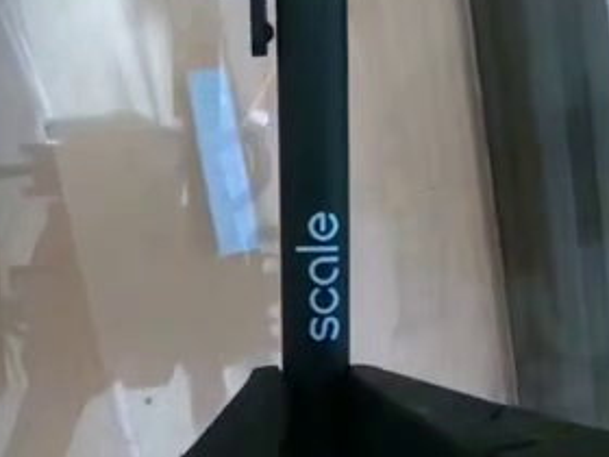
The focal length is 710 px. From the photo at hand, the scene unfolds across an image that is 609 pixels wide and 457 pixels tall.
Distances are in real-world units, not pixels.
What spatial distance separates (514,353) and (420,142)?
0.200ft

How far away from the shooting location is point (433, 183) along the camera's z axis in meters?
0.18

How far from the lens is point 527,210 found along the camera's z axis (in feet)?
0.59

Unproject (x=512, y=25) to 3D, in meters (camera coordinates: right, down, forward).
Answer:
(0.049, -0.048, 0.176)

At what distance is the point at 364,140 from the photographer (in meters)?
0.17

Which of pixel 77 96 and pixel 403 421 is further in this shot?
pixel 77 96

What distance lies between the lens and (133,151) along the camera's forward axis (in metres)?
0.15

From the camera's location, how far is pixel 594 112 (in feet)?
0.58

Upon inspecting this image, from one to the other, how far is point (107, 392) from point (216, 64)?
7.9cm

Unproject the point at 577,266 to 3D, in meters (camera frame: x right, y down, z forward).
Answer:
(0.068, 0.010, 0.180)

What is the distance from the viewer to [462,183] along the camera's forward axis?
18.0 cm

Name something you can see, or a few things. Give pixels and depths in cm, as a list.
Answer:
- black pen (309, 162): 9.9 cm

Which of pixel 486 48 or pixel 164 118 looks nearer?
pixel 164 118

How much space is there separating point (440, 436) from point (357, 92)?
114 millimetres

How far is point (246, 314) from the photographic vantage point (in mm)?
165

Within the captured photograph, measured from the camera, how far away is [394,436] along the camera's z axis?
0.259 feet

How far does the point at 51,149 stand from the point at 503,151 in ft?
0.36

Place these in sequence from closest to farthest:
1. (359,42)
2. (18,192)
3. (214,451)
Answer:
1. (214,451)
2. (18,192)
3. (359,42)
